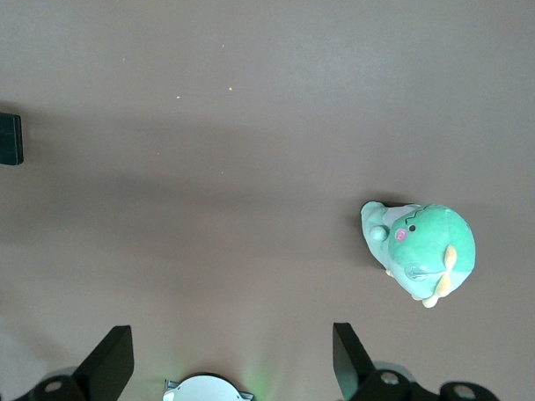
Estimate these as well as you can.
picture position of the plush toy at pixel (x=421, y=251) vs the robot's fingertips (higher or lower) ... Higher.
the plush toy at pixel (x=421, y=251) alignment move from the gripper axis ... 21.4 cm right; 2.5 cm down.
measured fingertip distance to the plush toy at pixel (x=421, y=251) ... 32.7 cm.
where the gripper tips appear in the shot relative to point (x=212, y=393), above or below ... Above.
